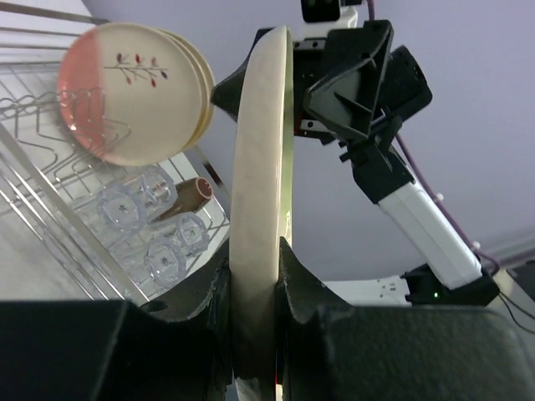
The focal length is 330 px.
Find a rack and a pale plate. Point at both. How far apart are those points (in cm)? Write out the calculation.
Rack: at (73, 173), depth ~ 47.9 cm
Pale plate: at (145, 77), depth ~ 46.5 cm
Gap across the image ~ 17.8 cm
Depth gap = 47.9 - 46.5 = 1.4 cm
Distance = sqrt(gap across the image**2 + depth gap**2) = sqrt(17.8**2 + 1.4**2) = 17.9 cm
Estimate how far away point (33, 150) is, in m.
0.44
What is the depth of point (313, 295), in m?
0.08
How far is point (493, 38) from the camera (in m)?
0.59
